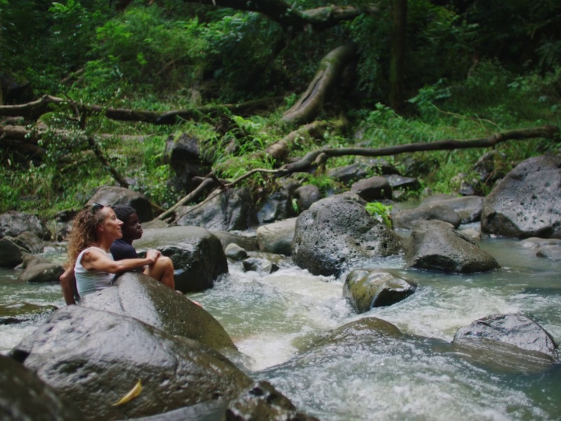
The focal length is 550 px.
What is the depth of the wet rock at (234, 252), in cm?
747.7
